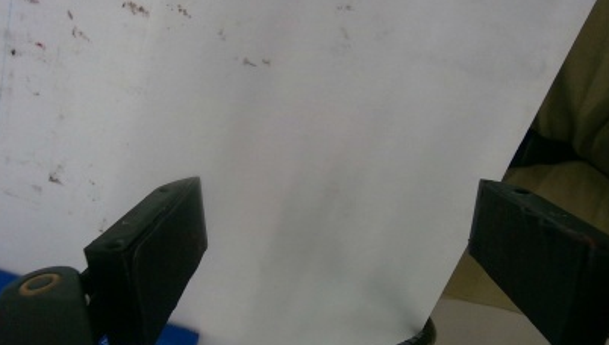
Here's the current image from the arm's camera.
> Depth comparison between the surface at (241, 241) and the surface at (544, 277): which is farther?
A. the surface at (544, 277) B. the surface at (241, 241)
B
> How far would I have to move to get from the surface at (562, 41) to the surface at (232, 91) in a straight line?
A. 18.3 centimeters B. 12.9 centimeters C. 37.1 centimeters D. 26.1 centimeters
A
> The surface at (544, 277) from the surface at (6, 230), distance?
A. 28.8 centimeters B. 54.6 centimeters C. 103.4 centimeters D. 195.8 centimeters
A
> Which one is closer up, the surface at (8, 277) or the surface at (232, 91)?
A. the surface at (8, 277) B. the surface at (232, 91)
B
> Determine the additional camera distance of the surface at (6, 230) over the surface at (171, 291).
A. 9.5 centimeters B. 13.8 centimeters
B
